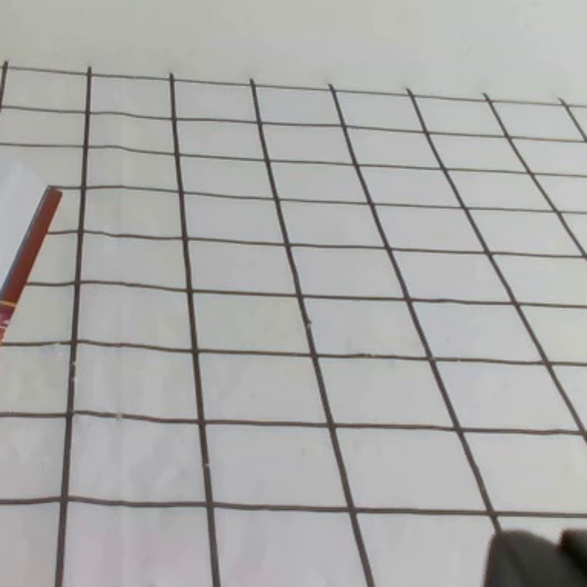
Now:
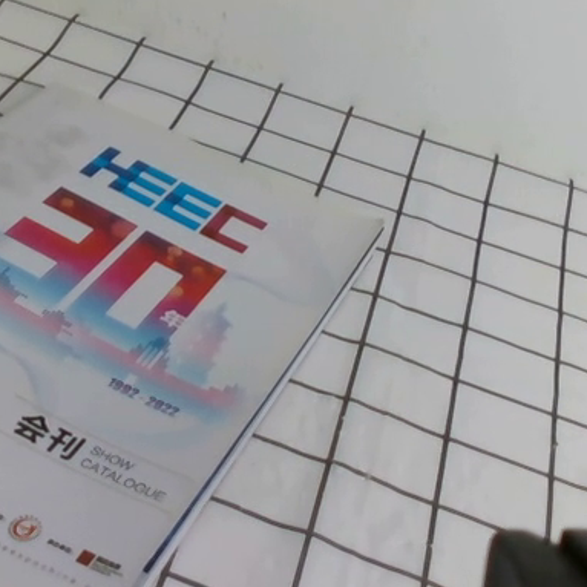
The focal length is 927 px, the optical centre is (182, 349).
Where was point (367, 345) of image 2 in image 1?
[83, 283]
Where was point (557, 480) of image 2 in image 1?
[320, 357]
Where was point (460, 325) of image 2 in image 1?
[179, 238]
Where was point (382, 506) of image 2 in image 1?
[142, 442]
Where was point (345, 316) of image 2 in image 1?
[50, 261]
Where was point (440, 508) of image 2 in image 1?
[207, 423]
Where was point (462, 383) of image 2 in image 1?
[196, 293]
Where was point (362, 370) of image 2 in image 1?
[84, 308]
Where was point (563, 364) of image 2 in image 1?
[293, 246]
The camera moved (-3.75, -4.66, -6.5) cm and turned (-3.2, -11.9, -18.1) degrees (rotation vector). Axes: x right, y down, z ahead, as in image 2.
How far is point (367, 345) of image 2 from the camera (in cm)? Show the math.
In image 1: (83, 283)
Lens distortion: small
Corrected for the turn = (83, 283) rotated by (3.2, 11.9, 18.1) degrees = (307, 234)
Parallax in y = 234 - 345 = -111 px
Pixels from centre = 234 - 349 = -115 px
Depth = (focal length * move down - pixels from centre * move ahead) / parallax = (927 * (-4.66) - (-115) * (-6.5)) / (-111) = (-4319.82 - 747.5) / (-111) = -5067.32 / (-111) = 45.7 cm
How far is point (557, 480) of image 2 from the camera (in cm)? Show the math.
In image 1: (320, 357)
Lens distortion: small
Corrected for the turn = (320, 357) rotated by (3.2, 11.9, 18.1) degrees = (521, 381)
Parallax in y = 381 - 480 = -99 px
Pixels from centre = 381 - 349 = 32 px
Depth = (focal length * move down - pixels from centre * move ahead) / parallax = (927 * (-4.66) - 32 * (-6.5)) / (-99) = (-4319.82 - (-208)) / (-99) = -4111.82 / (-99) = 41.5 cm
